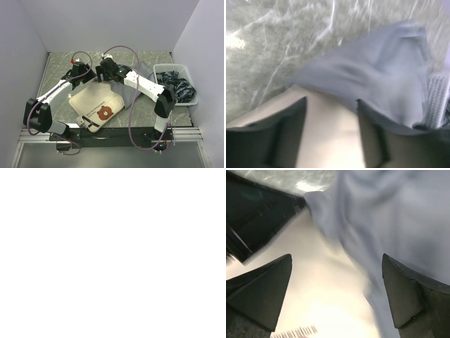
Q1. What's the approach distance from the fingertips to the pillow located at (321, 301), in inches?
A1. 0.2 in

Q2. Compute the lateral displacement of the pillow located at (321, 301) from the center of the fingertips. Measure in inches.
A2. 1.0 in to the left

